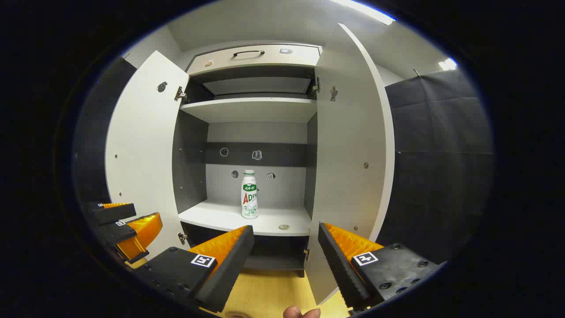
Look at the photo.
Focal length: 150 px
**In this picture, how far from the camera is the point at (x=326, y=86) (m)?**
0.287 m

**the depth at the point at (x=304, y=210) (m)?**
0.602 m

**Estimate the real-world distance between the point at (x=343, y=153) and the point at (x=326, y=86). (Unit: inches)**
7.9 in

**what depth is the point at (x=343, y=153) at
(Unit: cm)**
22.5 cm

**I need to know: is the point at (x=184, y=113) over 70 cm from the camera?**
nope

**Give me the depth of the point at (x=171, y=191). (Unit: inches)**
14.0 in

